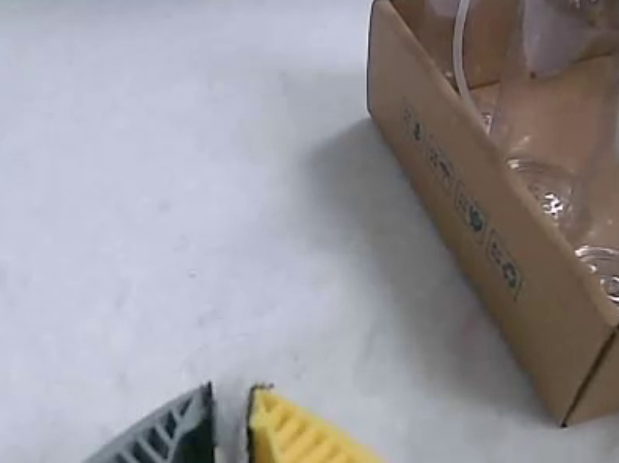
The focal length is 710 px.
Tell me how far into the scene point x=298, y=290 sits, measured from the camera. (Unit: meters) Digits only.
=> 0.274
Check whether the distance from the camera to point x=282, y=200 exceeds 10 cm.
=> yes
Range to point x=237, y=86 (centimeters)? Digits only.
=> 37.0
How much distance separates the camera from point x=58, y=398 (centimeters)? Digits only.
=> 24.2
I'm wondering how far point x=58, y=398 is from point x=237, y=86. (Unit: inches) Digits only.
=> 7.6
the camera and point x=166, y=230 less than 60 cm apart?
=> yes
